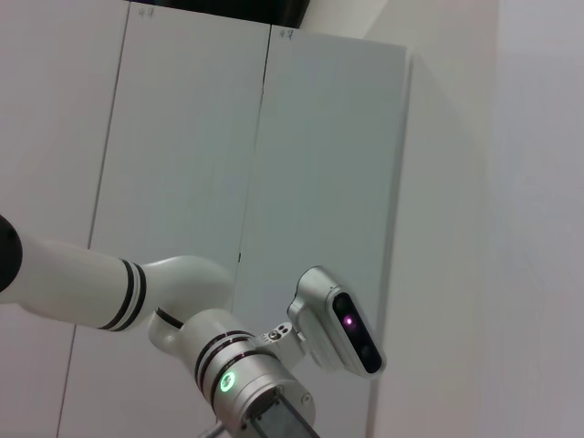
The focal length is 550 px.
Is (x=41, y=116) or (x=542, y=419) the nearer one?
(x=542, y=419)

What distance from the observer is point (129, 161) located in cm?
145.5

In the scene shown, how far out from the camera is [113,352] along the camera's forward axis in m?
1.415

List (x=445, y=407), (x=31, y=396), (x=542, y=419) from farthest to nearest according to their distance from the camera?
(x=31, y=396) → (x=445, y=407) → (x=542, y=419)

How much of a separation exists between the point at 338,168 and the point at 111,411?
33.40 inches

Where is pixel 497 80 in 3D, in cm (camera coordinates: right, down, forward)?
(35.9, -25.4, 100.3)

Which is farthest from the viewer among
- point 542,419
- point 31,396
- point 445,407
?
point 31,396

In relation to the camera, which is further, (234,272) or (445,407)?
(234,272)

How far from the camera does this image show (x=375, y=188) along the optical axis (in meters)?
1.474

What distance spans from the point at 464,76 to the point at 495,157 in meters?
0.259

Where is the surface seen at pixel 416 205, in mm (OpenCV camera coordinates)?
(283, -38, 1323)

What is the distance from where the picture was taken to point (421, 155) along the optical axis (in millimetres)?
1339

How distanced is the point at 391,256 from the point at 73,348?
846mm

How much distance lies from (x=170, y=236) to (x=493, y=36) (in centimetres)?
89.4

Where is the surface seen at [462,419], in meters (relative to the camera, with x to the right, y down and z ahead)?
(0.283, 0.342, 0.964)

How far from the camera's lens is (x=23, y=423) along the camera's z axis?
4.552ft

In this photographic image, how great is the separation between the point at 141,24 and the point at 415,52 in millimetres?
727

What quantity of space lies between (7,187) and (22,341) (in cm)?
39.3

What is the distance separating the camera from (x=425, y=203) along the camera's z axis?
50.05 inches

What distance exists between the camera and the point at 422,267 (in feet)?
4.063

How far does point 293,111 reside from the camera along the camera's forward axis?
4.855ft

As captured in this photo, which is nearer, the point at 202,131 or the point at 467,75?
the point at 467,75

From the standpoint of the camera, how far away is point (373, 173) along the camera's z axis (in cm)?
147.7
